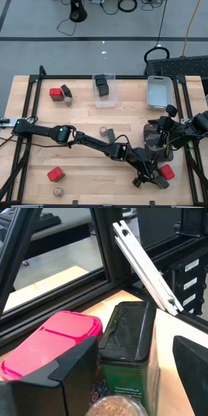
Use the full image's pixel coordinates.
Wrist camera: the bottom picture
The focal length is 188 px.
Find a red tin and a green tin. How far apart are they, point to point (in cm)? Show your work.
Red tin: at (50, 346), depth ~ 12.6 cm
Green tin: at (128, 349), depth ~ 10.8 cm
Gap in the image plane ~ 5.2 cm
Depth gap = 12.6 - 10.8 = 1.8 cm
Distance = sqrt(gap in the image plane**2 + depth gap**2) = sqrt(5.2**2 + 1.8**2) = 5.5 cm
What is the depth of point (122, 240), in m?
0.27
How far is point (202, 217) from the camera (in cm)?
38.9
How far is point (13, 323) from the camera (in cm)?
27.3
